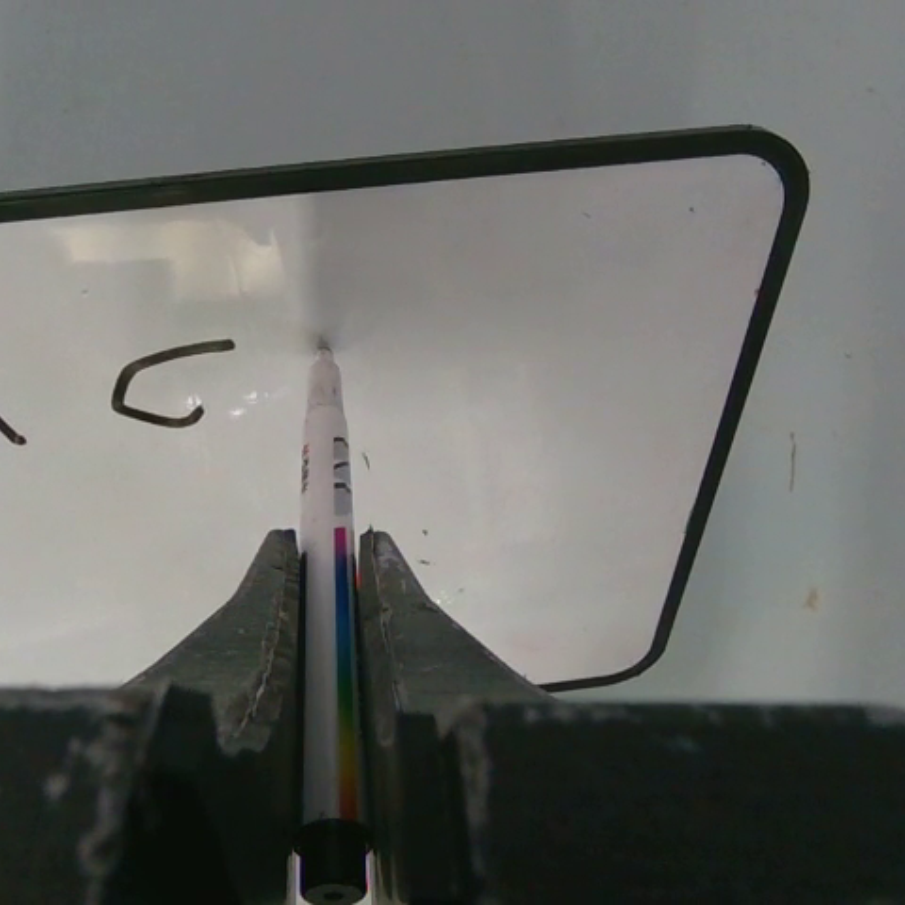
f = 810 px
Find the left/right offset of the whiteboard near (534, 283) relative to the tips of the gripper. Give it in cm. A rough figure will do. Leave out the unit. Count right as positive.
+5

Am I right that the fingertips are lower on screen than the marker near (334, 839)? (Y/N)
N.

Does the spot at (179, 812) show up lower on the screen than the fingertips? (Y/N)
Y.

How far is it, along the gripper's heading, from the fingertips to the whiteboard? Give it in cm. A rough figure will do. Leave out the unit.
7

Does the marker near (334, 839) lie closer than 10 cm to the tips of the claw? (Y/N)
Y.

